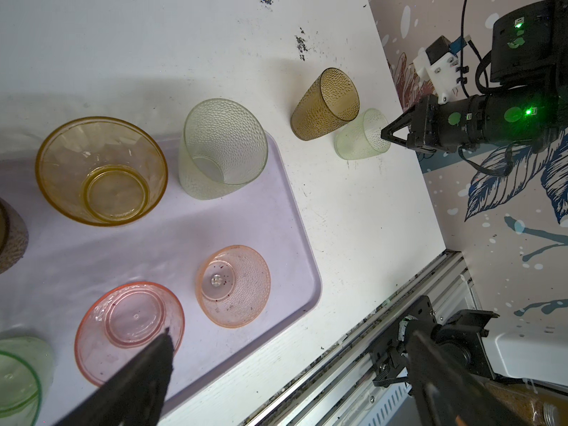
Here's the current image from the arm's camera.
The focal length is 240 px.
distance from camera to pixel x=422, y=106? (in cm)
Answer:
32.0 cm
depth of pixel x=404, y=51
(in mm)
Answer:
619 mm
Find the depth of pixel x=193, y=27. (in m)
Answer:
0.346 m
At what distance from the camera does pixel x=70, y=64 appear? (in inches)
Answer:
10.5 in
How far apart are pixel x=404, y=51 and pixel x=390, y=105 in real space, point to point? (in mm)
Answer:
174 mm
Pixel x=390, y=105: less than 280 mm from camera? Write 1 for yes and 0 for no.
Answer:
0
